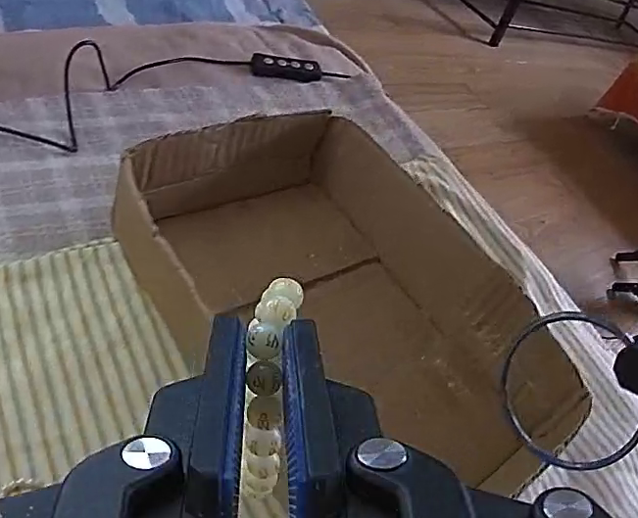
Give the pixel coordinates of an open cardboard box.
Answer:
[150, 211]

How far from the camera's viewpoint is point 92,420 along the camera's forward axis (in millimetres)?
270

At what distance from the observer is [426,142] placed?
0.537 meters

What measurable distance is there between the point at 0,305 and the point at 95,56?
269mm

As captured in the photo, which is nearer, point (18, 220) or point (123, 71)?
point (18, 220)

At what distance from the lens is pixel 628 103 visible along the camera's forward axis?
1.471m

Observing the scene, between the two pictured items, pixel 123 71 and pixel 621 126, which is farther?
pixel 621 126

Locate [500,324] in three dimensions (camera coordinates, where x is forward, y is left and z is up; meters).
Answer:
(0.355, -0.110, -0.041)

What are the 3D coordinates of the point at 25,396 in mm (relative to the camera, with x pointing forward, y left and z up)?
(264, 140, -70)

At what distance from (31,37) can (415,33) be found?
1.307 metres

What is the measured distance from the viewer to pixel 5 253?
1.026ft

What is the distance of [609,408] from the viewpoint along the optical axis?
15.35 inches

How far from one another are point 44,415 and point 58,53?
327mm

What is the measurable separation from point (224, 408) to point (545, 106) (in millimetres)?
1639

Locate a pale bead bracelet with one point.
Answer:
[269,349]

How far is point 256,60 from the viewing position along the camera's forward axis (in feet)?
1.747

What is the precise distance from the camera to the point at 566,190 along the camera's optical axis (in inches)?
49.51

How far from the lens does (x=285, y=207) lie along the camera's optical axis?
408 millimetres

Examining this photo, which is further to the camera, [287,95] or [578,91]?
[578,91]
